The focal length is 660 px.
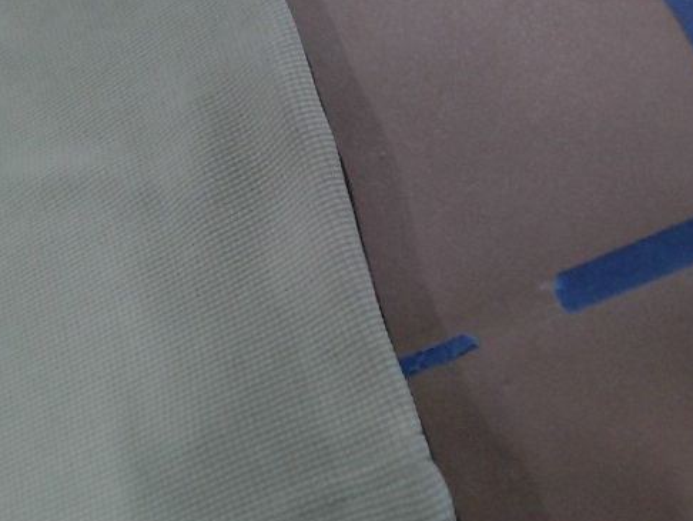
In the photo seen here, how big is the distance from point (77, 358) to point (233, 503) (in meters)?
0.071

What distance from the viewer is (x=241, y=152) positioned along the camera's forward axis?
19.7 cm

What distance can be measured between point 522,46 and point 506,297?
6.8cm

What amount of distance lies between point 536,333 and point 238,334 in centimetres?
8.0

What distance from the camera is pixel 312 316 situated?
17.5cm

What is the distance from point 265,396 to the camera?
0.177 metres

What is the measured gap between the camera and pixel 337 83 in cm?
19.5

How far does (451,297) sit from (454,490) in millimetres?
46

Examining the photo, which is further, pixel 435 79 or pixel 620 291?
pixel 435 79

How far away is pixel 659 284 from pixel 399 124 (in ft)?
0.258

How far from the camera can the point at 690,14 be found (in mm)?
162

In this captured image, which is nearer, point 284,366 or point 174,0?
point 284,366

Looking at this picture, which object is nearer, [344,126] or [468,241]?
[468,241]

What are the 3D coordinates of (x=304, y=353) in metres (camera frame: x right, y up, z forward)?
(-0.011, -0.025, 0.175)

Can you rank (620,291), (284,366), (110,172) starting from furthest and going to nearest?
1. (110,172)
2. (284,366)
3. (620,291)

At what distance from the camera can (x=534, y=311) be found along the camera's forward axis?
0.161 metres

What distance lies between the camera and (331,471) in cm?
16.6

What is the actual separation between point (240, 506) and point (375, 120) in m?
0.111

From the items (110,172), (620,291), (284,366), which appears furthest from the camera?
(110,172)

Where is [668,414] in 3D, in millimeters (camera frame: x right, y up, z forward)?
(71, -34, 146)

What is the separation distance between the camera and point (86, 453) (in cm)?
19.8

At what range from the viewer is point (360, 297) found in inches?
6.69

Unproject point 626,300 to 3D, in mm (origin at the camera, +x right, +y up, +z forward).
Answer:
(65, -9, 154)
